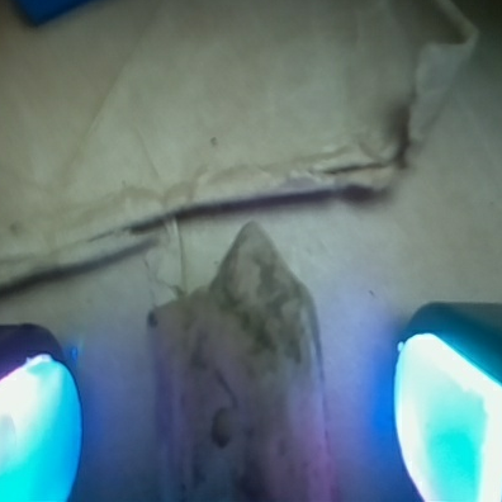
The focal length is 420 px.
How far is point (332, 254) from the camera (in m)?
0.06
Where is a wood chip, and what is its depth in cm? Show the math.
Location: (241, 364)
Opposite edges: (155, 372), (322, 359)
Size in pixels = √((322 - 155)² + (372 - 359)²) = 168 px
Real size ≈ 2.4 cm
Depth = focal length × real size / size in pixels = 420 × 2.4 / 168 = 6.0 cm
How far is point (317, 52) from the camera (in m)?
0.07
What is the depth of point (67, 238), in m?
0.06
